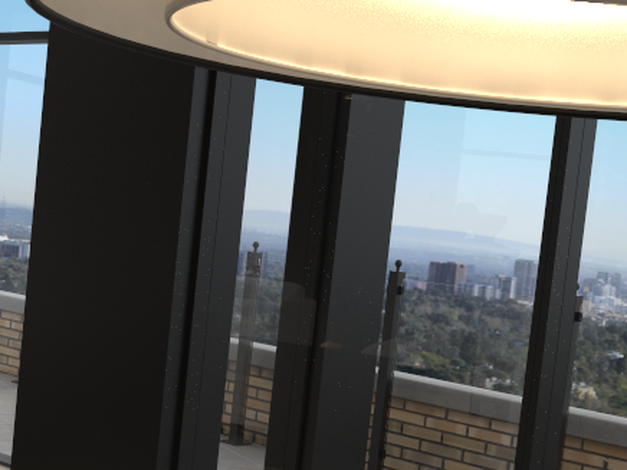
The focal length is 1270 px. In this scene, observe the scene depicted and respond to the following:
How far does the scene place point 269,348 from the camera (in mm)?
3349

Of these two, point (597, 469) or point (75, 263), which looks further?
point (75, 263)

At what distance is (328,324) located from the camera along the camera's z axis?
322cm

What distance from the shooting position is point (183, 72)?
11.3ft

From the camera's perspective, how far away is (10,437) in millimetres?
6018

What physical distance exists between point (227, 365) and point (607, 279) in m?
1.16

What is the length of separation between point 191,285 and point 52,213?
0.59 metres

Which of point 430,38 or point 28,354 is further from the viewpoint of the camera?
point 28,354

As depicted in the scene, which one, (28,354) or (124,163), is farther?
(28,354)

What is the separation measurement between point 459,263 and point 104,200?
1169 millimetres

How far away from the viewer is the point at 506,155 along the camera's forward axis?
2905mm

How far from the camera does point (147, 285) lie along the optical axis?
3.50 metres

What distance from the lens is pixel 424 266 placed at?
119 inches

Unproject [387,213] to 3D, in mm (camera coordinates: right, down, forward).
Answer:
(181, -51, 3119)

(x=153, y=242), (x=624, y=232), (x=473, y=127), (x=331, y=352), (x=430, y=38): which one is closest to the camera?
(x=430, y=38)

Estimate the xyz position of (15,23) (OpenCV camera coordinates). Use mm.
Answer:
(-1433, -1010, 6157)

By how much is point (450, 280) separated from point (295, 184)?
21.9 inches

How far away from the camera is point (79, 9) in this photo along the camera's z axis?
2.48ft

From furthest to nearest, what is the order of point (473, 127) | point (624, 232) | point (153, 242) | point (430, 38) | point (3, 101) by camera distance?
point (3, 101) → point (153, 242) → point (473, 127) → point (624, 232) → point (430, 38)

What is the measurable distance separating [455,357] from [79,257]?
127cm

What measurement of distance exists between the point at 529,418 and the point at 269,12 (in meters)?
2.25

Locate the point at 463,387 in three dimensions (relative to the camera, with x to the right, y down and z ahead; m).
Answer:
(0.35, 0.36, 2.94)

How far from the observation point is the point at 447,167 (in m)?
3.01
